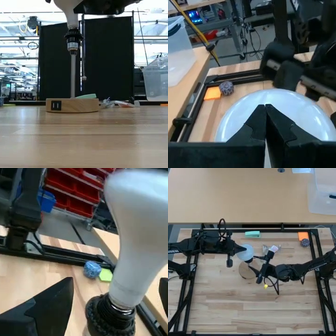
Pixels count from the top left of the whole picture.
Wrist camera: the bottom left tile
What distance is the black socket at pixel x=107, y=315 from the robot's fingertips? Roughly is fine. 4 cm
